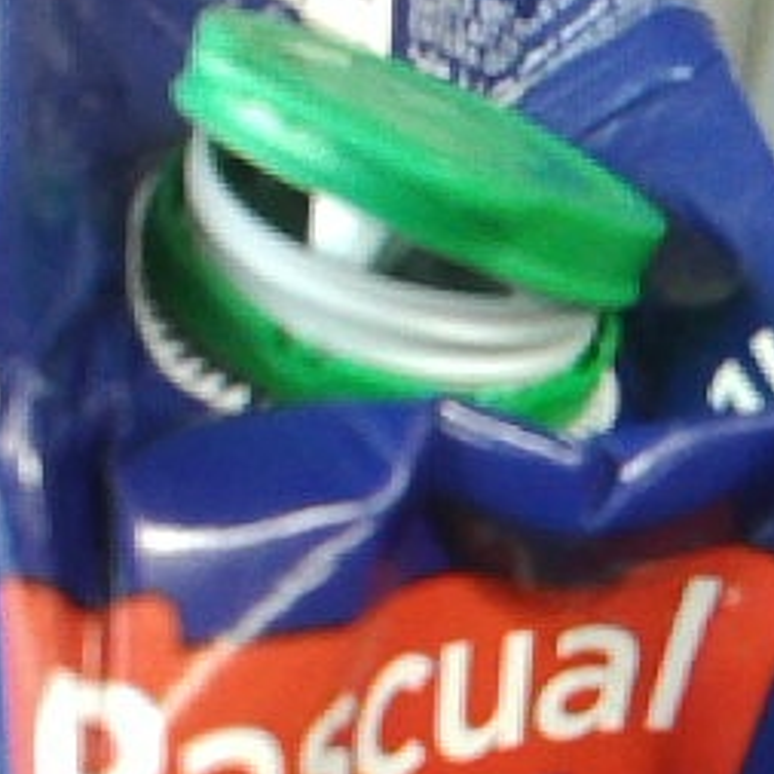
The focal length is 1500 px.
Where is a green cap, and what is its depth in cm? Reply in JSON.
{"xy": [350, 123], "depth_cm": 7.6}
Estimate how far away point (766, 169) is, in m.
0.090
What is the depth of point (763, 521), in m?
0.080
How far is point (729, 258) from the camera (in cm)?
8.9
